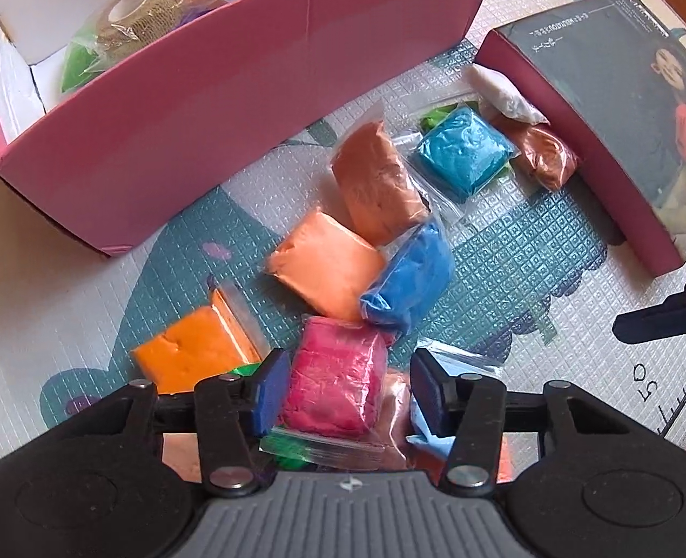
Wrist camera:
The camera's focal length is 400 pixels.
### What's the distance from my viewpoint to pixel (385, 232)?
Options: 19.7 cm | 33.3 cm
19.7 cm

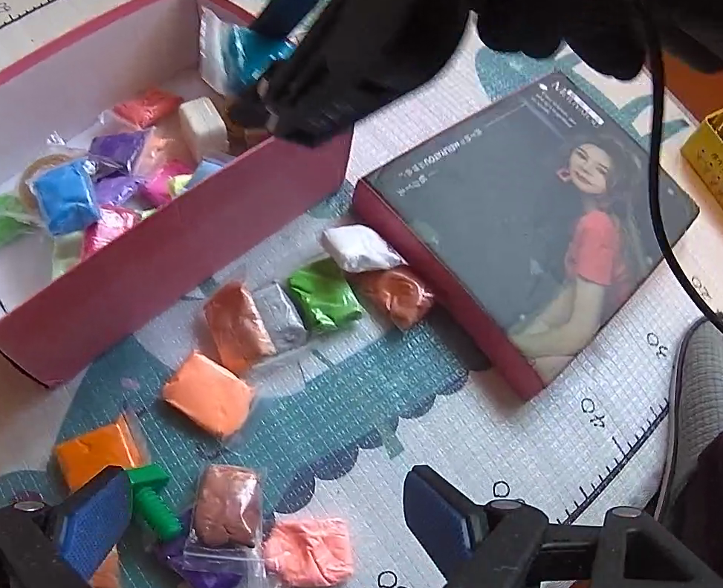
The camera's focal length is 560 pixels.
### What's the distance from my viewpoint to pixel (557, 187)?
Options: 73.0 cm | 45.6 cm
45.6 cm

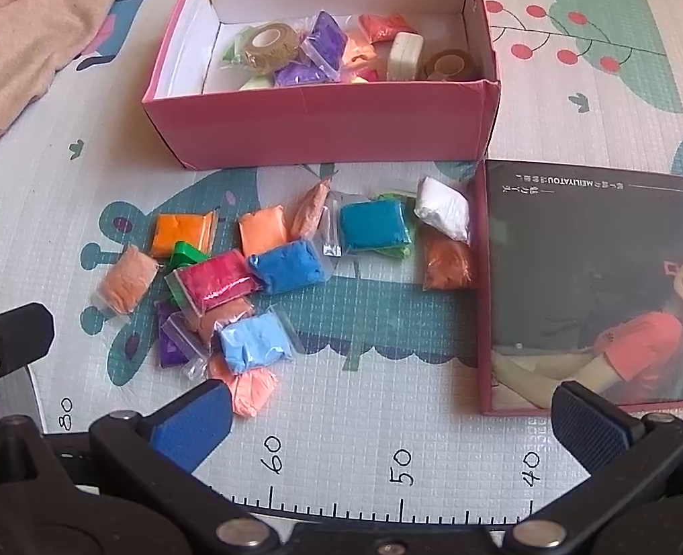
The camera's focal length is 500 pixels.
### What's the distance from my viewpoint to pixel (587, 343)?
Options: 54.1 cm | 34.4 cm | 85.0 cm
34.4 cm

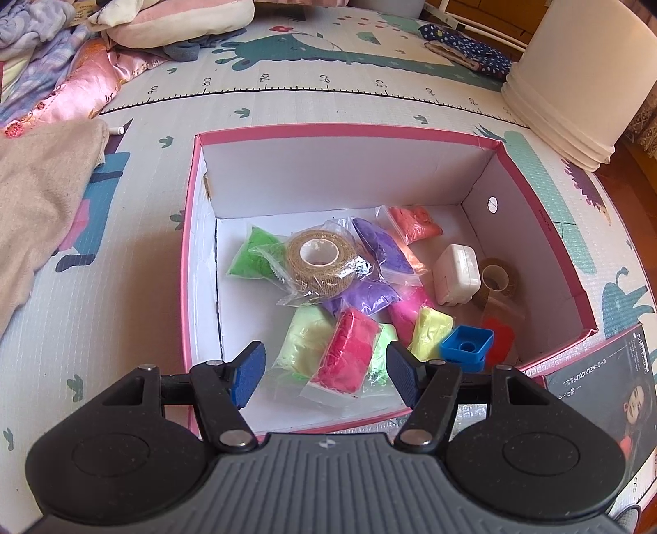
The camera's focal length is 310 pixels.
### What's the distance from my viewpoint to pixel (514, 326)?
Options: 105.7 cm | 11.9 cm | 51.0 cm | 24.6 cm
24.6 cm

